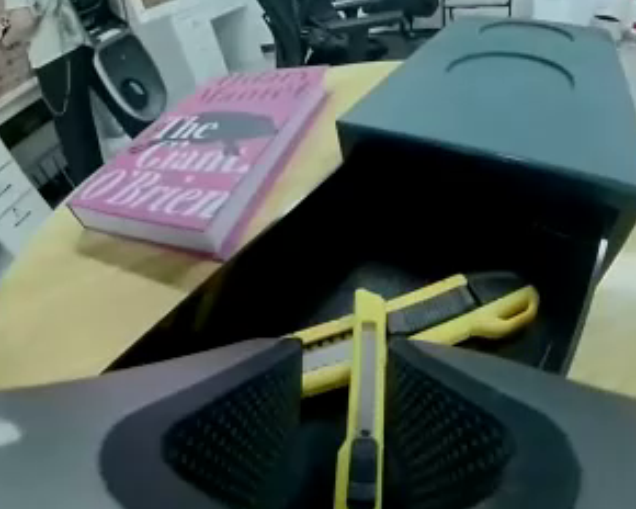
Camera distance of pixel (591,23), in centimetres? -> Maybe 172.3 centimetres.
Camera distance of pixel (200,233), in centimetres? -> Maybe 19.5 centimetres.
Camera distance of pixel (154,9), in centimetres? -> Maybe 213.2 centimetres.
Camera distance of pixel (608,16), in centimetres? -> Maybe 159.6 centimetres.
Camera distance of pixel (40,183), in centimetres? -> Maybe 192.6 centimetres.
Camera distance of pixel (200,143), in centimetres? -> Maybe 25.8 centimetres.
